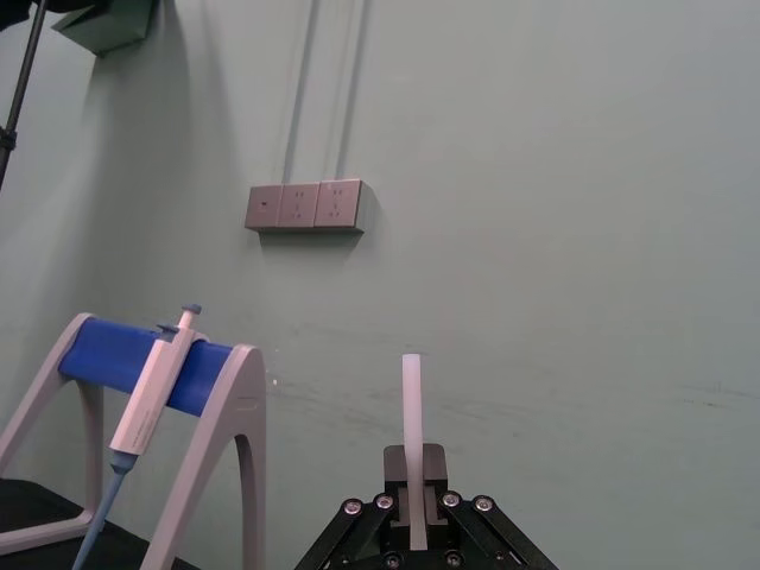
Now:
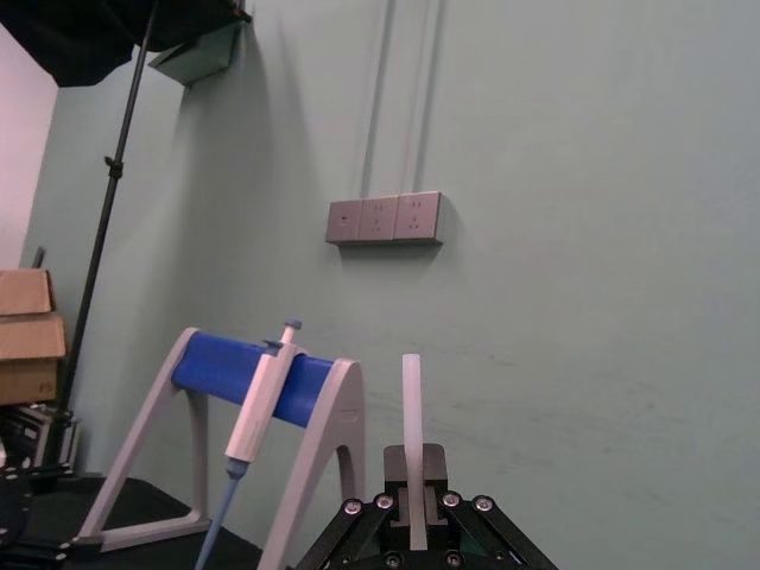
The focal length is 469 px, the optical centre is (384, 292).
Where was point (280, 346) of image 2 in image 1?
[176, 331]
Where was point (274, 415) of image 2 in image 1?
[168, 404]
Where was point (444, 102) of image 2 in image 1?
[369, 90]
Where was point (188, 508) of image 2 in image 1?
[80, 509]
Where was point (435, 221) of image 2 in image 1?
[355, 209]
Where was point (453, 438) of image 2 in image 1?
[370, 428]
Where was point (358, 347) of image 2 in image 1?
[275, 337]
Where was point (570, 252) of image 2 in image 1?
[484, 244]
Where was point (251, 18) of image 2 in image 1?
out of view
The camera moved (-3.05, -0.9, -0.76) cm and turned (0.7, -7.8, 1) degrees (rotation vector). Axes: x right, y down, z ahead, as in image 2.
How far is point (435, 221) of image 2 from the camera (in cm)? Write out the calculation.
Match in image 1: (355, 209)
Lens distortion: small
Without the rotation = (355, 209) rotated by (-0.7, 7.8, -1) degrees = (418, 215)
Disparity in x = 418 - 435 = -17 px
Pixels from centre = 418 - 384 = 34 px
Depth = (focal length * move right - pixels from centre * move ahead) / disparity = (469 * (-3.05) - 34 * (-0.76)) / (-17) = (-1430.45 - (-25.84)) / (-17) = -1404.61 / (-17) = 82.6 cm
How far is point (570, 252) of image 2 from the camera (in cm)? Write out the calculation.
Match in image 1: (484, 244)
Lens distortion: small
Without the rotation = (484, 244) rotated by (-0.7, 7.8, -1) degrees = (552, 246)
Disparity in x = 552 - 570 = -18 px
Pixels from centre = 552 - 384 = 168 px
Depth = (focal length * move right - pixels from centre * move ahead) / disparity = (469 * (-3.05) - 168 * (-0.76)) / (-18) = (-1430.45 - (-127.68)) / (-18) = -1302.77 / (-18) = 72.4 cm
